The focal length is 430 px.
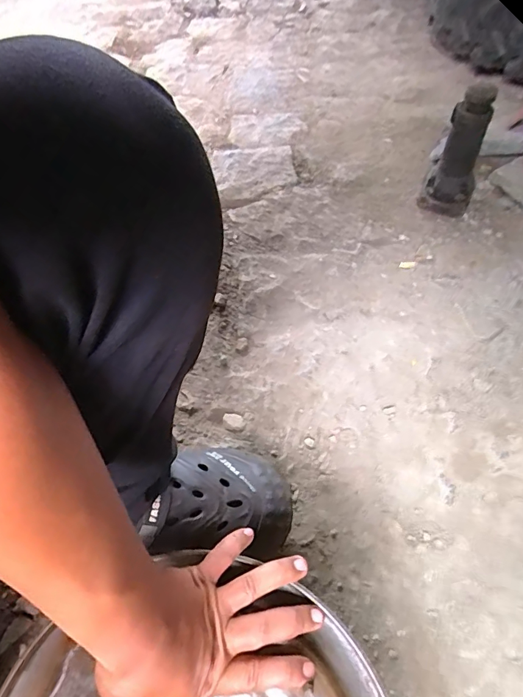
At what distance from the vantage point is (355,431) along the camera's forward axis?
557 millimetres

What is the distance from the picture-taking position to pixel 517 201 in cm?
78.4

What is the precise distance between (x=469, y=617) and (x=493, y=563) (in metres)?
0.06

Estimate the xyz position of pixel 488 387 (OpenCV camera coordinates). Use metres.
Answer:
(0.305, 0.053, 0.578)

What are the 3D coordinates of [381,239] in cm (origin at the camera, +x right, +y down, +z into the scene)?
(20.7, -18.9, 74.5)

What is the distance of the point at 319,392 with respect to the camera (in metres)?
0.59

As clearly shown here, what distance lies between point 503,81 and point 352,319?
884mm

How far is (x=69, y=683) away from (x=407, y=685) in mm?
304

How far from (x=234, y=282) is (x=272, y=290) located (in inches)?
2.61

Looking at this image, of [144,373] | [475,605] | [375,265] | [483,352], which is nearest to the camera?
[144,373]

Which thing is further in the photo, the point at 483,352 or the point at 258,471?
the point at 483,352

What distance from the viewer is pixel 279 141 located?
37.24 inches

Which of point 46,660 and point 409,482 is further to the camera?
point 409,482

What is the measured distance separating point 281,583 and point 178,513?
0.452 ft

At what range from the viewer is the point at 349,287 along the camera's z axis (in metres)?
0.69

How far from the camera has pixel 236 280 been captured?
2.307 feet

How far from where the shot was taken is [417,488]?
1.687ft

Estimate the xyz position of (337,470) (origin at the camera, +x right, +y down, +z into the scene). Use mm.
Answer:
(94, 150, 530)

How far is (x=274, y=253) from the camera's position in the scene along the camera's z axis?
2.435 feet

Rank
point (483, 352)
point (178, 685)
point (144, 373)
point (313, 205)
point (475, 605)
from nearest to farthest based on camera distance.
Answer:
point (144, 373) < point (178, 685) < point (475, 605) < point (483, 352) < point (313, 205)

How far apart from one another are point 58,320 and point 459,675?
1.582ft

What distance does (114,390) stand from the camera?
221mm

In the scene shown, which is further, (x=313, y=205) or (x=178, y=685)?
(x=313, y=205)
